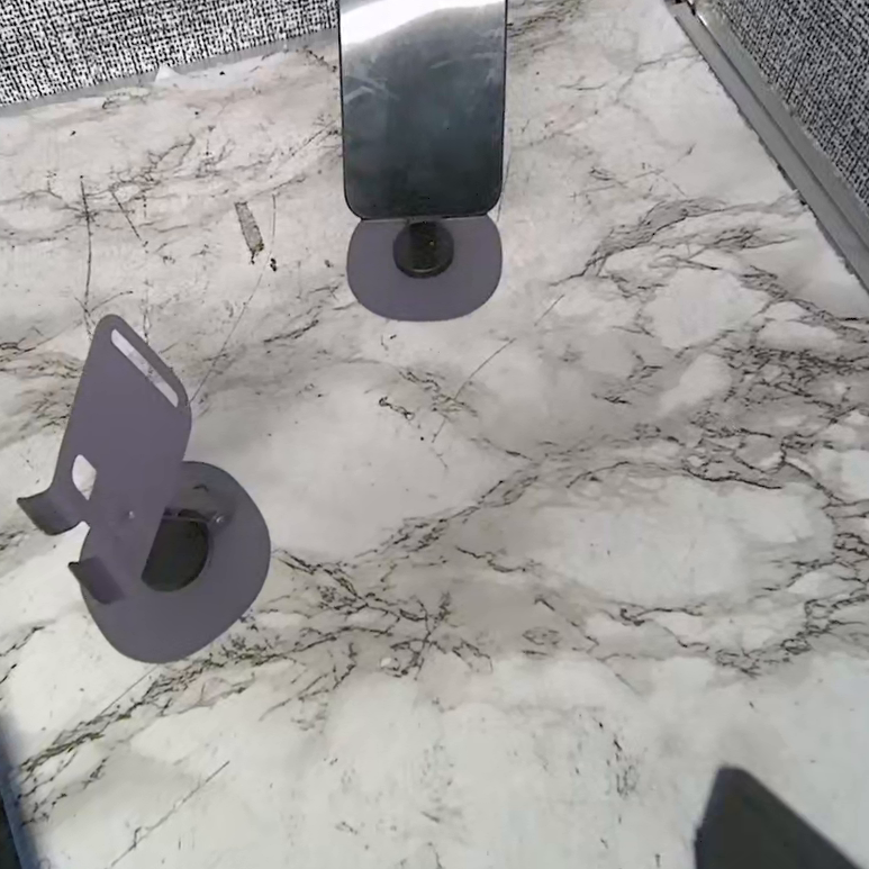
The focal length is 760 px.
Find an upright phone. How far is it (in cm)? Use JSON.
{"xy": [422, 16], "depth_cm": 32.2}
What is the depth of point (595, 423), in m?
0.35
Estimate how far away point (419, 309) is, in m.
0.40
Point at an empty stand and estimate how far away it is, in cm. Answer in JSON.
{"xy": [155, 519], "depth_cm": 26.7}
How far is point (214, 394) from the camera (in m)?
0.39
